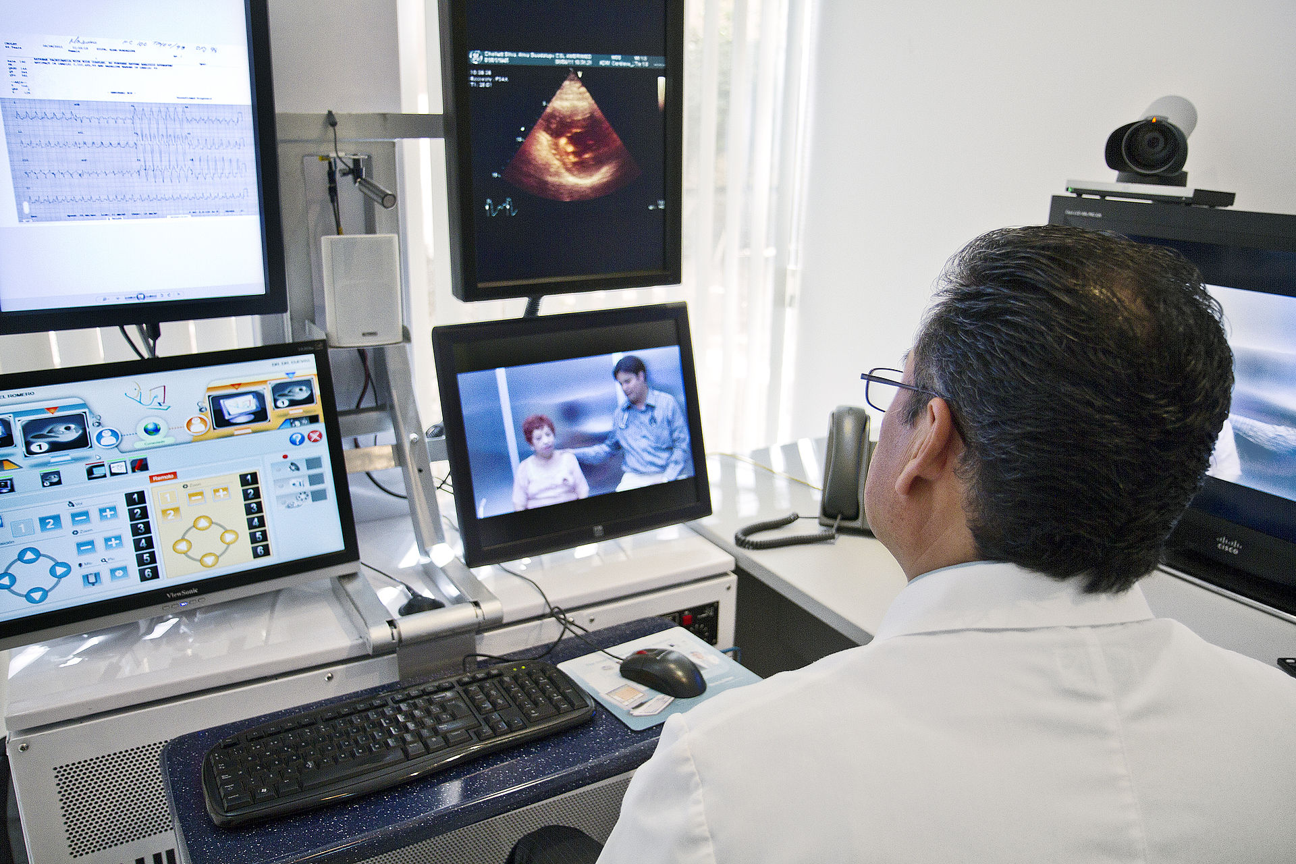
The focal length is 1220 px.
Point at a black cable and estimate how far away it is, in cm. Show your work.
Pixel: (559, 614)
Edge pixels: (498, 563), (618, 661)
Size in pixels = √((618 - 498)² + (661 - 563)²) = 155 px
Physical size ≈ 20.6 cm
Depth = focal length × physical size / size in pixels = 1220 × 20.6 / 155 = 162.1 cm
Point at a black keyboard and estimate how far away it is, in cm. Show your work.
Pixel: (385, 738)
Edge pixels: (202, 789), (580, 688)
Size in pixels = √((580 - 202)² + (789 - 688)²) = 391 px
Physical size ≈ 43.3 cm
Depth = focal length × physical size / size in pixels = 1220 × 43.3 / 391 = 135.1 cm
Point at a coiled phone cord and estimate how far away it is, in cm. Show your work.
Pixel: (781, 542)
Edge pixels: (734, 538), (836, 530)
Size in pixels = √((836 - 734)² + (538 - 530)²) = 102 px
Physical size ≈ 15.3 cm
Depth = focal length × physical size / size in pixels = 1220 × 15.3 / 102 = 183.0 cm
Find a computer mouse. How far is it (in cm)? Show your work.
Pixel: (664, 672)
Edge pixels: (621, 661), (705, 684)
Size in pixels = √((705 - 621)² + (684 - 661)²) = 87 px
Physical size ≈ 10.6 cm
Depth = focal length × physical size / size in pixels = 1220 × 10.6 / 87 = 148.6 cm
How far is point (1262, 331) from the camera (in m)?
1.597
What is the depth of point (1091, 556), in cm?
102.0
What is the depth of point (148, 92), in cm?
146.5
